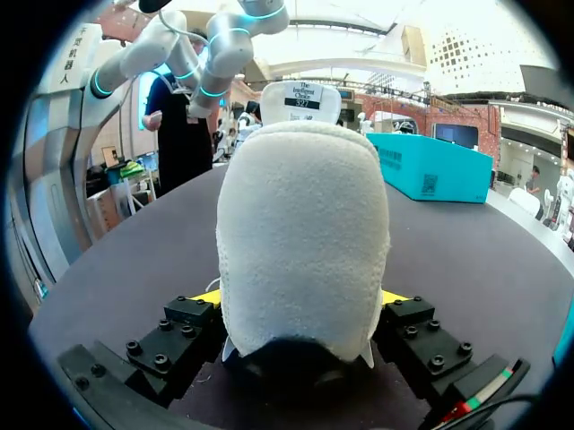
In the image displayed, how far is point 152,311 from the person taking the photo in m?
0.11

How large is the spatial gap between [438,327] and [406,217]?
0.864 ft

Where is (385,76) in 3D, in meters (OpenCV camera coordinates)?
(3.237, -5.480, 5.087)

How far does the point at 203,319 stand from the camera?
2.48 inches

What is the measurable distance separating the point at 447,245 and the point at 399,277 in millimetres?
114

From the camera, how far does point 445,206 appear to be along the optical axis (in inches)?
12.77

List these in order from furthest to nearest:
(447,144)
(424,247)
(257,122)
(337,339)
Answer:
1. (257,122)
2. (447,144)
3. (424,247)
4. (337,339)

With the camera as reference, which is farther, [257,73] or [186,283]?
[257,73]

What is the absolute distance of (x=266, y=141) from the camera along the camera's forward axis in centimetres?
5.5

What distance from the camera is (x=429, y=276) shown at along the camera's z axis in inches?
6.04

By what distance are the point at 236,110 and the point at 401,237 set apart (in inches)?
216.73

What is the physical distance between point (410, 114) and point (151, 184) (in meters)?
7.73

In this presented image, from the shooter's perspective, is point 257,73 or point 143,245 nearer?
point 143,245

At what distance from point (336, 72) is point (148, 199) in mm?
7372

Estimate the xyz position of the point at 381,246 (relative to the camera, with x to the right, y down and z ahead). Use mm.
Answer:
(27, 9, 58)

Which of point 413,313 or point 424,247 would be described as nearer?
point 413,313

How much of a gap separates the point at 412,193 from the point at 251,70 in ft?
26.20

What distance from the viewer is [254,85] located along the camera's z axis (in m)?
5.50

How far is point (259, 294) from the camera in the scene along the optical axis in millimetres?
54

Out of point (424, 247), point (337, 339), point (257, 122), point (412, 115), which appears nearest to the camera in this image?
point (337, 339)

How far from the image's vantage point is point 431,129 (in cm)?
508.5

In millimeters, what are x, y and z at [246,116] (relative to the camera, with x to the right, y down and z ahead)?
(-866, -1676, 2612)

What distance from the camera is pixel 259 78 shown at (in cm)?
571.6
